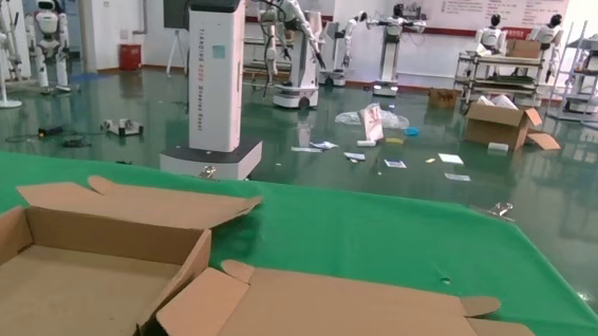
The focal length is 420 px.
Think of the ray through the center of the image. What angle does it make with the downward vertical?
71°
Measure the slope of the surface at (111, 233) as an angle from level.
83°
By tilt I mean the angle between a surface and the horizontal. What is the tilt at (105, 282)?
1°
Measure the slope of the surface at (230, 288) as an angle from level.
31°
